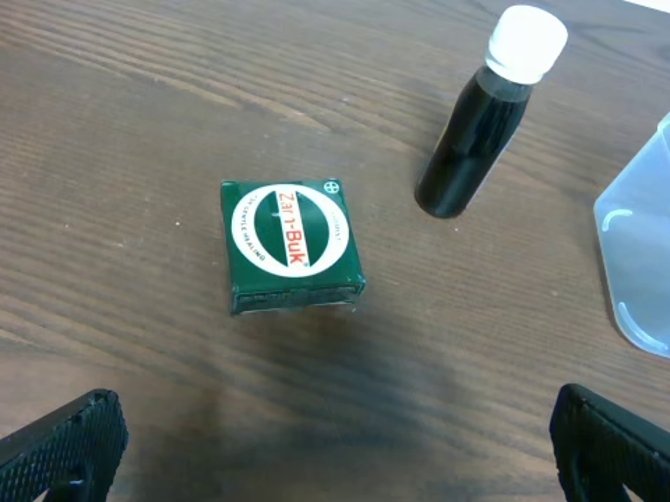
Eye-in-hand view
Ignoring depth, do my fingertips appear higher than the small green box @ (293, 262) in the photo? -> no
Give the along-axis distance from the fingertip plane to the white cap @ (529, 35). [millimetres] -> ~145 millimetres
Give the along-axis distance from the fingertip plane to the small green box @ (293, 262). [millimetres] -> ~113 millimetres
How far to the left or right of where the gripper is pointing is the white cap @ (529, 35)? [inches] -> 3.5 inches to the right
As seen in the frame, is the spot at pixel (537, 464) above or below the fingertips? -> below
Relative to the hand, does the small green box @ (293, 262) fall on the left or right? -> left
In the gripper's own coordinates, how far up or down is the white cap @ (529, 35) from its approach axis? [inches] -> 2.8 inches up
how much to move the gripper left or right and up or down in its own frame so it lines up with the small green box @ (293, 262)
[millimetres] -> 14 millimetres to the left, 23 millimetres down
